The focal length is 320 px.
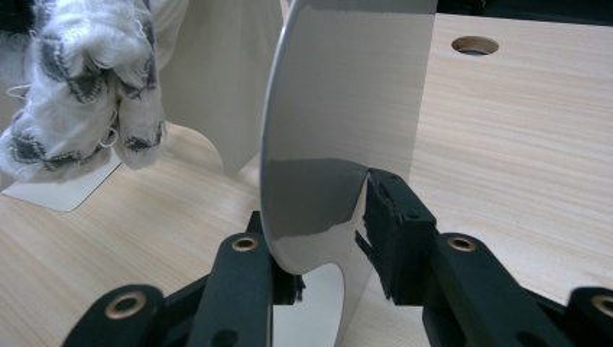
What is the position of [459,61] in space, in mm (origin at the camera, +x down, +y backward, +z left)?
(-122, -341, -167)

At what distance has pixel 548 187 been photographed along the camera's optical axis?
0.708 ft

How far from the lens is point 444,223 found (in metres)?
0.205

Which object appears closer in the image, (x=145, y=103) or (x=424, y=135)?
(x=145, y=103)

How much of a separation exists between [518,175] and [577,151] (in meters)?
0.056

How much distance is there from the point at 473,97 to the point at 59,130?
0.313 m

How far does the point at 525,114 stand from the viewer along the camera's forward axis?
269 mm

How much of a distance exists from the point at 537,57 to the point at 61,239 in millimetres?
472

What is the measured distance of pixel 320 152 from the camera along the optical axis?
7.7 centimetres

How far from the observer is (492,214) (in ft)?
0.676

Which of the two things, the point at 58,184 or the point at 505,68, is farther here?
the point at 505,68

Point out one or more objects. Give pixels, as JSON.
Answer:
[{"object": "cloth", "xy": [78, 80]}]

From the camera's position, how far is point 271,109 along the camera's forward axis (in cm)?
5.9

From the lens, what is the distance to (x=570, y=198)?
8.16 inches

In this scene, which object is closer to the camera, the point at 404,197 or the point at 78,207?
the point at 404,197

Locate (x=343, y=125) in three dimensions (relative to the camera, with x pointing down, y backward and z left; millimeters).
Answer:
(-13, -83, -10)

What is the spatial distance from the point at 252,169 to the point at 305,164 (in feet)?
0.635

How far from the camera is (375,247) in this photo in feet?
0.308
